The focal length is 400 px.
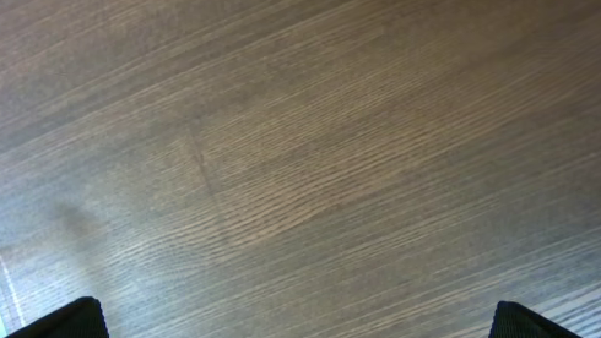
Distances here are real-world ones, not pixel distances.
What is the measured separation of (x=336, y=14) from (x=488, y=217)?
0.19 meters

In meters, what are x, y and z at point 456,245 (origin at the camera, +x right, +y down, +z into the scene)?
(0.107, 0.052, 0.270)

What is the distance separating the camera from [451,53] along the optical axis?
0.959ft

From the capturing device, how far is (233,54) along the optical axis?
310mm

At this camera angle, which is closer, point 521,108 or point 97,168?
point 521,108

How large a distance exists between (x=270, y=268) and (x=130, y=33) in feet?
0.72

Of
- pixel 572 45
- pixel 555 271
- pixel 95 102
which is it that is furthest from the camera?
pixel 95 102

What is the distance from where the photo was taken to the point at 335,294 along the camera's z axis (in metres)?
0.27

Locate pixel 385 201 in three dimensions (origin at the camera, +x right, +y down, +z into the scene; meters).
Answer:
(0.060, 0.023, 0.280)

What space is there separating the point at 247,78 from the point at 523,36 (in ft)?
0.67

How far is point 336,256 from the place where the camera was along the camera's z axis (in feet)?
0.91

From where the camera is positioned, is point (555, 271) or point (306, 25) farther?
point (306, 25)

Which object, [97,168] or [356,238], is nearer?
[356,238]

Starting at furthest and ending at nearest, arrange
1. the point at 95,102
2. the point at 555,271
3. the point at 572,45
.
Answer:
the point at 95,102
the point at 572,45
the point at 555,271

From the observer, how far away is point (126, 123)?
1.015 ft

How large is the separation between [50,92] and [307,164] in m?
0.22

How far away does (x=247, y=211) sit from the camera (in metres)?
0.29

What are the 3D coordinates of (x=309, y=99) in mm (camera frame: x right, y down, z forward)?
(7, -52, 297)

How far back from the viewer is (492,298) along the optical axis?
26.3cm

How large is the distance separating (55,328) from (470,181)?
261 millimetres

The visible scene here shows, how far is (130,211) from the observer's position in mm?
298

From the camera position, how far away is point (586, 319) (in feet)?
0.84

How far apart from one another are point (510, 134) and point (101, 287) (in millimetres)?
316
